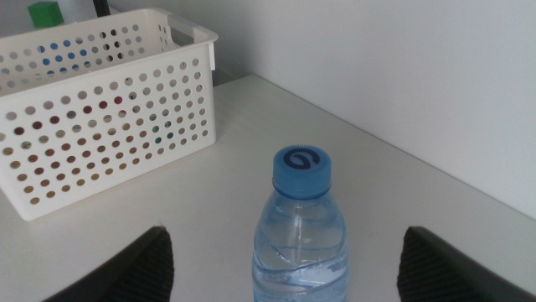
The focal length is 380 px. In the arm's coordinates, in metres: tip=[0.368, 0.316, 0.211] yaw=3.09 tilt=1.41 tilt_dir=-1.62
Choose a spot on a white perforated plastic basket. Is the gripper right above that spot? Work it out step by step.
White perforated plastic basket: at (101, 101)
Spot straight below the gripper: below the image
Error right in the image: about -0.177 m
Error up in the image: about 0.269 m
Image right, in the arm's axes = (cos(yaw), sin(yaw)) = (cos(3.09), sin(3.09)) = (-0.999, 0.052)
Image up, in the arm's axes = (-sin(yaw), cos(yaw)) = (-0.052, -0.999)
Move = error right * image right + error up * image up = -0.177 * (-0.999, 0.052) + 0.269 * (-0.052, -0.999) = (0.163, -0.278) m
New position = tip + move = (0.368, 0.316) + (0.163, -0.278) = (0.531, 0.038) m
Length of the move = sqrt(0.163^2 + (-0.278)^2) = 0.322 m
Lined up (within 0.02 m)? 0.322 >= 0.02, so no
